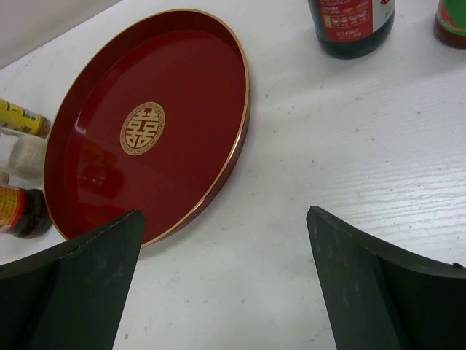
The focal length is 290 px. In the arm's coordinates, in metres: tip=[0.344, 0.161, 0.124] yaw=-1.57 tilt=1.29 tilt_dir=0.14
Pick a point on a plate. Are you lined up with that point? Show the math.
Plate: pixel (183, 73)
Where the gripper would land if it went straight down: (285, 243)
Offset right in the image ≈ -0.105 m
Offset up in the image ≈ 0.208 m
Image right, in the arm's axes = (cos(yaw), sin(yaw)) = (cos(-1.57), sin(-1.57)) = (0.001, -1.000)
Image up, in the arm's axes = (-sin(yaw), cos(yaw)) = (1.000, 0.001)
Move = offset right · image right + offset up · image up = -0.105 · (0.001, -1.000) + 0.208 · (1.000, 0.001) = (0.208, 0.105) m
Target = tip + move = (0.344, 0.161) + (0.208, 0.105) = (0.552, 0.266) m
Length of the move = √(0.208² + 0.105²) = 0.233 m
Lined up (within 0.02 m)? 0.233 ≥ 0.02, so no
